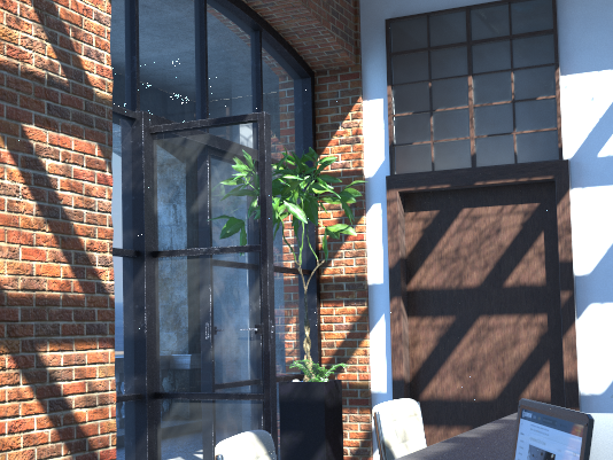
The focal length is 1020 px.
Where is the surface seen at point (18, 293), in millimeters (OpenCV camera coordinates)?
(-1213, 266, 4216)

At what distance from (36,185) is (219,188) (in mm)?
1644

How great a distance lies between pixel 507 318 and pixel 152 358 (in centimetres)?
311

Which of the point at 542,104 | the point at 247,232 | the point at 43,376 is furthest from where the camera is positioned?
the point at 542,104

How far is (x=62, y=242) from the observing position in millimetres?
4520

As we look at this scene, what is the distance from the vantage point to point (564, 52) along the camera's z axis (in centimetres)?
778

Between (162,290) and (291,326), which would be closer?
(162,290)

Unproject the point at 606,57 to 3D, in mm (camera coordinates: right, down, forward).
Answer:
(2189, -1258, 7665)

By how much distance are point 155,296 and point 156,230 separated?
1.30ft

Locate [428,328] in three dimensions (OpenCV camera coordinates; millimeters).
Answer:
(956, 778, 8070)

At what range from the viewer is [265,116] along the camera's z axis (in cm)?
576

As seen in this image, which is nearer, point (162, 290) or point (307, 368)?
point (162, 290)

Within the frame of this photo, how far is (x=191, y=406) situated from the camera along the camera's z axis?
5.83 meters

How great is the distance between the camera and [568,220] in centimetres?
758

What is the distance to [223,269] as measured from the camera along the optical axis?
5.82 metres

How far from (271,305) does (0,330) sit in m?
1.91

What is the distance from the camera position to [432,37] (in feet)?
26.7

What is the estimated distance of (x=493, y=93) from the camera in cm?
792

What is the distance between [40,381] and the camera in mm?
4310

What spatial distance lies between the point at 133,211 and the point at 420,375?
3117 millimetres

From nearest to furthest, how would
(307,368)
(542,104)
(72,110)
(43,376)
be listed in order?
(43,376), (72,110), (307,368), (542,104)

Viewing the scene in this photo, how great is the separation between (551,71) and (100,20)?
401 cm

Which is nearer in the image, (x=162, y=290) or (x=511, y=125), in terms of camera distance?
(x=162, y=290)
